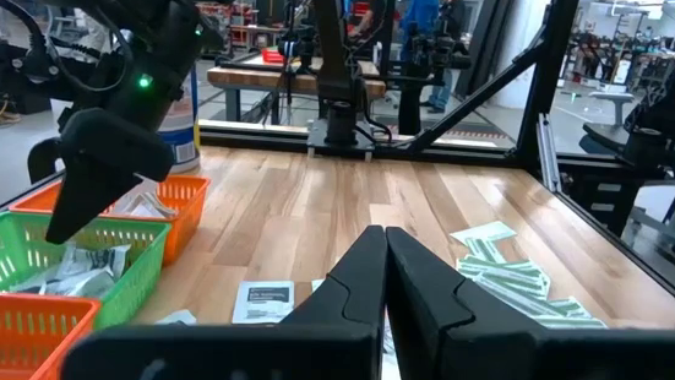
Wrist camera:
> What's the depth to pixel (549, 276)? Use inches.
17.1 inches
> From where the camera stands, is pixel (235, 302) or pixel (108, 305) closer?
Pixel (108, 305)
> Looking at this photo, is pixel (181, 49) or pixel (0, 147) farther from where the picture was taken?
Pixel (0, 147)
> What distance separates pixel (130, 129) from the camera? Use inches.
10.7 inches
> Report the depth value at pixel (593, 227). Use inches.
21.6 inches
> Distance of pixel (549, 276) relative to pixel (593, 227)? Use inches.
7.0 inches
